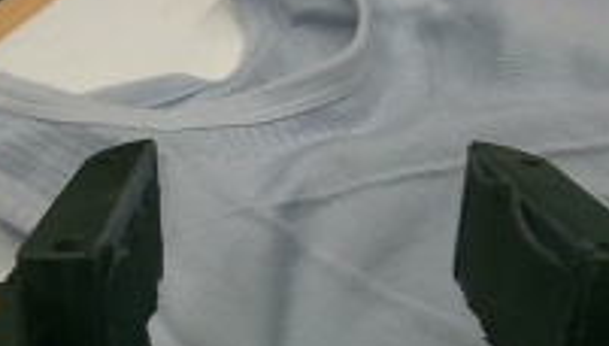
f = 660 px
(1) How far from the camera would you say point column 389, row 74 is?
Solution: Approx. 24 centimetres
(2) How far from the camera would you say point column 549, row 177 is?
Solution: Approx. 10 centimetres
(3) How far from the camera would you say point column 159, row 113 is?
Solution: Approx. 22 centimetres
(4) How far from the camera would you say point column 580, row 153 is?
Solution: Approx. 16 centimetres
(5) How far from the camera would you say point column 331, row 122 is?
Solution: Approx. 22 centimetres
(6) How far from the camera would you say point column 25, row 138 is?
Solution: Approx. 22 centimetres
